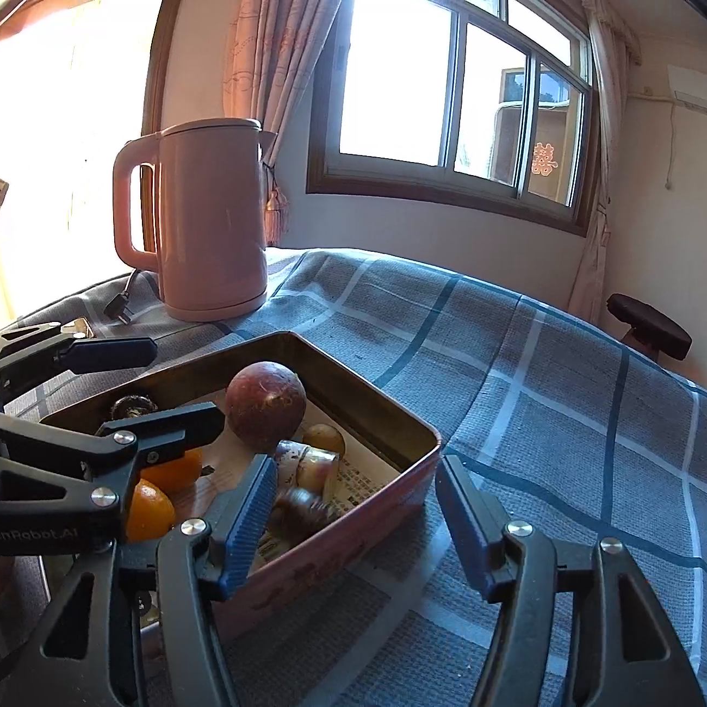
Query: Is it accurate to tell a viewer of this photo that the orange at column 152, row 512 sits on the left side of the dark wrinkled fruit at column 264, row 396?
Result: Yes.
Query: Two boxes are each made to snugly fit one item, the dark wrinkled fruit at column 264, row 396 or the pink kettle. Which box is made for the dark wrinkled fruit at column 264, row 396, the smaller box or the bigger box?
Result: The smaller box.
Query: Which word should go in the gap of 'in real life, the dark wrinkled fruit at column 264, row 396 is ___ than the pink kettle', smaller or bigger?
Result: Smaller.
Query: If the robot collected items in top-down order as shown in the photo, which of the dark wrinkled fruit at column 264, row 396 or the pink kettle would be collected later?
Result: The dark wrinkled fruit.
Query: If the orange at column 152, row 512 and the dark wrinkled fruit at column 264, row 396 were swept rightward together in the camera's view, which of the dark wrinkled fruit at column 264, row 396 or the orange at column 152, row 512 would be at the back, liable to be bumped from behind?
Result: The orange.
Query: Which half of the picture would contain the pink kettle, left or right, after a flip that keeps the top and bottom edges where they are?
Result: Right.
